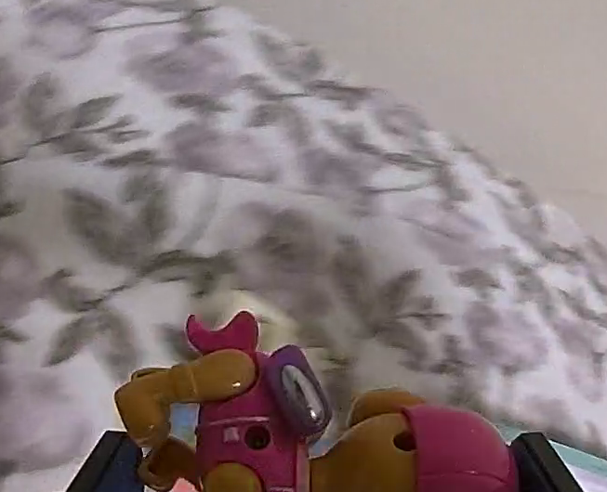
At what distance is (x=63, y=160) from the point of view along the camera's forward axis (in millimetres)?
292

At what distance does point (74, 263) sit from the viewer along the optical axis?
266 millimetres

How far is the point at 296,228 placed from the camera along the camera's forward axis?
330 mm

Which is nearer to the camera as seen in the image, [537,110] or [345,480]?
[345,480]

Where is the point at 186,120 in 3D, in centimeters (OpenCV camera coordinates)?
(-7.2, -7.8, 34.1)

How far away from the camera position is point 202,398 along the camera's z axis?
10.0cm

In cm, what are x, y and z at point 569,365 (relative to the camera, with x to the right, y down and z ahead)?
(19.0, 8.3, 37.0)

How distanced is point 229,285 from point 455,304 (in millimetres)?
147

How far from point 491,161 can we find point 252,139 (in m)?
0.208

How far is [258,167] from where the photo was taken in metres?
0.345

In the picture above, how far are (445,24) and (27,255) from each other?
12.76 inches

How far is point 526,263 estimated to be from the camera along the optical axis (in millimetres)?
406

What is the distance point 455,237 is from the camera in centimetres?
38.3

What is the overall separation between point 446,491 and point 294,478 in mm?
27

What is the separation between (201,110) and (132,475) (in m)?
0.284

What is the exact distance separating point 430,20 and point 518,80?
0.266ft

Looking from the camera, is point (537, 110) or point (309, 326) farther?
point (537, 110)

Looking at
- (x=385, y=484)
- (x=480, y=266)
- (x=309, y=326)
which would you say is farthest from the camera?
(x=480, y=266)

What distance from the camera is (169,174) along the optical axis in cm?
31.3

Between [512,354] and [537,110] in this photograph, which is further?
[537,110]

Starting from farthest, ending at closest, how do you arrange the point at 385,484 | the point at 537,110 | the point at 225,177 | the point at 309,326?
the point at 537,110
the point at 225,177
the point at 309,326
the point at 385,484

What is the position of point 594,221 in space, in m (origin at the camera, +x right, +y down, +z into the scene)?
(0.259, -0.026, 0.465)

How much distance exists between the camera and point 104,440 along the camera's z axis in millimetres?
98
